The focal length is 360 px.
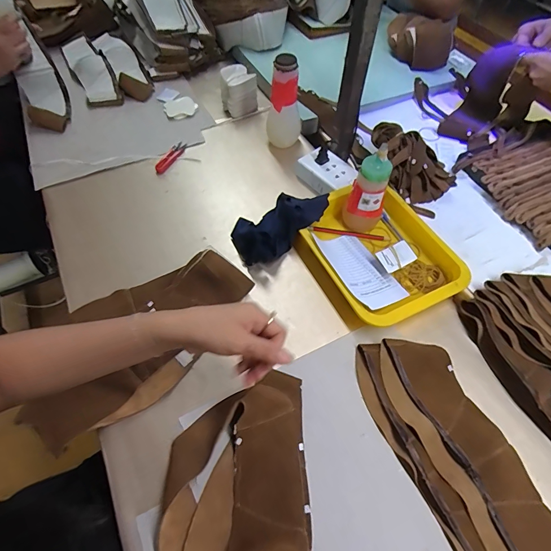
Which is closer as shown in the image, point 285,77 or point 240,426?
point 240,426

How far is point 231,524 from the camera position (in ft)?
1.28

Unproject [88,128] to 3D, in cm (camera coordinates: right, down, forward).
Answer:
(-41.8, -32.7, 79.5)

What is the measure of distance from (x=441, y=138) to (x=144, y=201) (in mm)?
628

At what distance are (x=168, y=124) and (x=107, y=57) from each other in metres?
0.27

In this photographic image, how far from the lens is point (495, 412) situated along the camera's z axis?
45.0 centimetres

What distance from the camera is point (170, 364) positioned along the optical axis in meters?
0.48

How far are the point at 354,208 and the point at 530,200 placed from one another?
32.6 centimetres

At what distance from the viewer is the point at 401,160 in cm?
63.6

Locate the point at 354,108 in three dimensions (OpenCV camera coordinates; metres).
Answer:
(0.139, -0.292, 0.623)

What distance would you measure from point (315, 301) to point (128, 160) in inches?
18.55

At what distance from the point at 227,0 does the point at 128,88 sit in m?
0.36

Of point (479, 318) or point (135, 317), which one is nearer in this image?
point (135, 317)

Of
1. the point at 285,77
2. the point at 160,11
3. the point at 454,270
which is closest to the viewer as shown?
the point at 454,270

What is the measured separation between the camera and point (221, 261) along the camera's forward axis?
19.57 inches

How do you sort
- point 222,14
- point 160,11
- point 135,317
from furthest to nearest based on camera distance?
1. point 222,14
2. point 160,11
3. point 135,317

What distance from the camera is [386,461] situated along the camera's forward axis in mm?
427

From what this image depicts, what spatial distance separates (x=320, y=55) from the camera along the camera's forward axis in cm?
96.7

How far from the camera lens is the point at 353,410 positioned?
45.6cm

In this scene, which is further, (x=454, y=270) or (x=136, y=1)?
(x=136, y=1)

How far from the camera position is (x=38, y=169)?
705 millimetres

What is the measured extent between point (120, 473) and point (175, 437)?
6.9cm

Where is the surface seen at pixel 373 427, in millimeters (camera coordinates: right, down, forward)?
(122, 190, 445)
